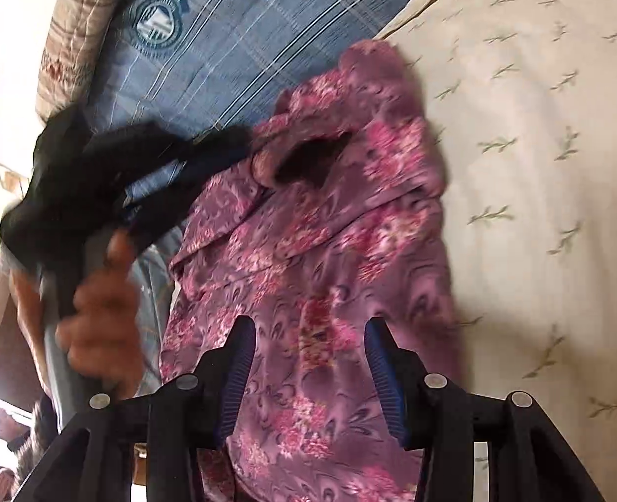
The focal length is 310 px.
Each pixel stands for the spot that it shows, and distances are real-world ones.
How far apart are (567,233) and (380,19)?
351 millimetres

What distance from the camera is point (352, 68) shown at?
0.24 m

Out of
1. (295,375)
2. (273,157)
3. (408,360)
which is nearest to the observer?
(408,360)

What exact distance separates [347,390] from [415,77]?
0.840ft

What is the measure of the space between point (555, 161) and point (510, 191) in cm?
3.2

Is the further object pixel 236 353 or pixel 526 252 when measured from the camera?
pixel 526 252

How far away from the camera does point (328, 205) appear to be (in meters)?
0.23

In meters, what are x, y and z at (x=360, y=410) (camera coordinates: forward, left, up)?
(0.158, -0.030, -0.093)

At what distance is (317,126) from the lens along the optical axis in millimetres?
275

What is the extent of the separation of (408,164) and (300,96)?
23.4 centimetres

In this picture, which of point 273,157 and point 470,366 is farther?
point 273,157

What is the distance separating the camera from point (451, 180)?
0.17m

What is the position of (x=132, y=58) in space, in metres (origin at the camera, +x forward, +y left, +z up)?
(0.437, 0.348, 0.376)

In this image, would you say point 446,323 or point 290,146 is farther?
point 290,146

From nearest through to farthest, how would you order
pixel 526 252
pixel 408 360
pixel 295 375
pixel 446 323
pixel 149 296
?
1. pixel 408 360
2. pixel 526 252
3. pixel 446 323
4. pixel 295 375
5. pixel 149 296

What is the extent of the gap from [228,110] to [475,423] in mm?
536

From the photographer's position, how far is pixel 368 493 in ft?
0.44

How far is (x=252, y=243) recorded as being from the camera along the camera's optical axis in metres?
0.32

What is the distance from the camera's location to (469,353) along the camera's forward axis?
13.0 centimetres

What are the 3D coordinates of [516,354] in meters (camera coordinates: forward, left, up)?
(0.111, -0.096, -0.049)

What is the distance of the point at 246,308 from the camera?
0.29m

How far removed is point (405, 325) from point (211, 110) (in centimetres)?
49.3

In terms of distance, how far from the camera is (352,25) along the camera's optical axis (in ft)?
1.05
